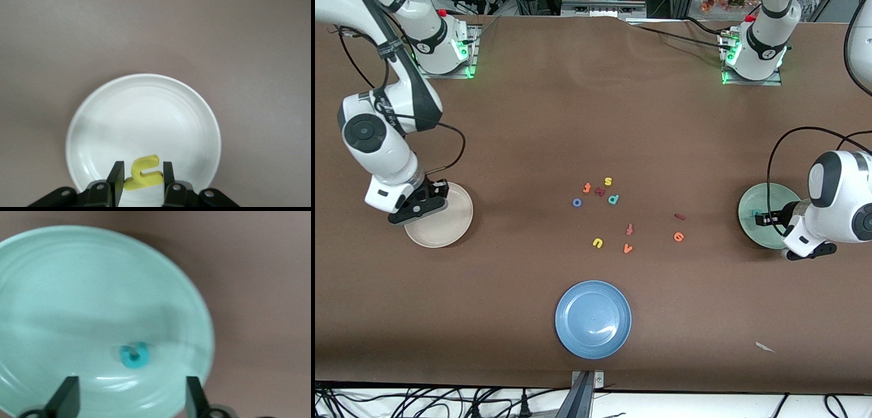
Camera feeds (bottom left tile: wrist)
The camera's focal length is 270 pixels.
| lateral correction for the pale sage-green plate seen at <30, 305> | left |
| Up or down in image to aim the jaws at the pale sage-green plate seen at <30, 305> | up |
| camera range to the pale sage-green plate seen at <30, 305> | 216 millimeters |
